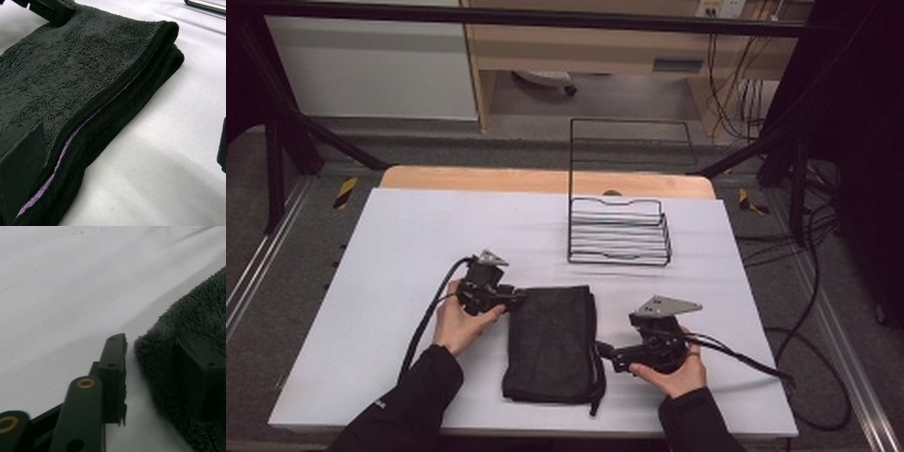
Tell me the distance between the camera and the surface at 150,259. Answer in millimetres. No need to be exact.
150 millimeters
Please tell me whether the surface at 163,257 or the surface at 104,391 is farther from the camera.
the surface at 163,257
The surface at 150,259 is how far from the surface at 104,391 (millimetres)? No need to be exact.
113 millimeters
